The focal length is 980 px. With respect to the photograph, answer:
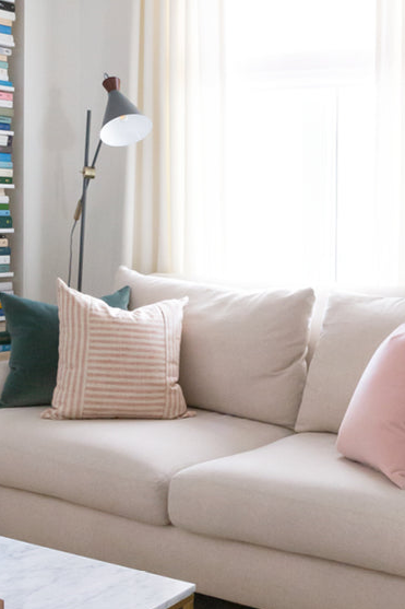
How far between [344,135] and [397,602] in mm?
1995

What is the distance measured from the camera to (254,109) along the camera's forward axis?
3.93 m

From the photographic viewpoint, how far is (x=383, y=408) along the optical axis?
2.45 metres

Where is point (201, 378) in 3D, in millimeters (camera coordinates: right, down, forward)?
(-3, 247, 3257)

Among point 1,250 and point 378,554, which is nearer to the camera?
point 378,554

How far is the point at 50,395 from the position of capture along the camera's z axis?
3233mm

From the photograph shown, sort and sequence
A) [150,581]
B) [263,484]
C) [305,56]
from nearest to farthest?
[150,581] → [263,484] → [305,56]

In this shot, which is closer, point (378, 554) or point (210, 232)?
point (378, 554)

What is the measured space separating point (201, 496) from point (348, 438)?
0.41 meters

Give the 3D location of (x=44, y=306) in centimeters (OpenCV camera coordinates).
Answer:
(-53, 1, 334)

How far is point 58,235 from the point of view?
4.38 metres

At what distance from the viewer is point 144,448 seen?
277 centimetres

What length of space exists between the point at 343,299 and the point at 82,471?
99cm

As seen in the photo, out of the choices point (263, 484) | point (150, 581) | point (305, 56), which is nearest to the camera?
point (150, 581)

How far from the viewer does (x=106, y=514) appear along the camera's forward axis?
2785 millimetres

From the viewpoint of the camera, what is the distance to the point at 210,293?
341cm

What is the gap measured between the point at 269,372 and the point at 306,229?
853 millimetres

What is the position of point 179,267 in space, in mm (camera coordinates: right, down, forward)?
(-92, -151, 4001)

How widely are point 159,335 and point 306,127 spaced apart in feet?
3.80

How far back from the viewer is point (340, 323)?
304 cm

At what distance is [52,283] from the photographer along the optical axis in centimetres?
438

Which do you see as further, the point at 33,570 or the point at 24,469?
the point at 24,469

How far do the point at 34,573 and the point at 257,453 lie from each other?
88 centimetres
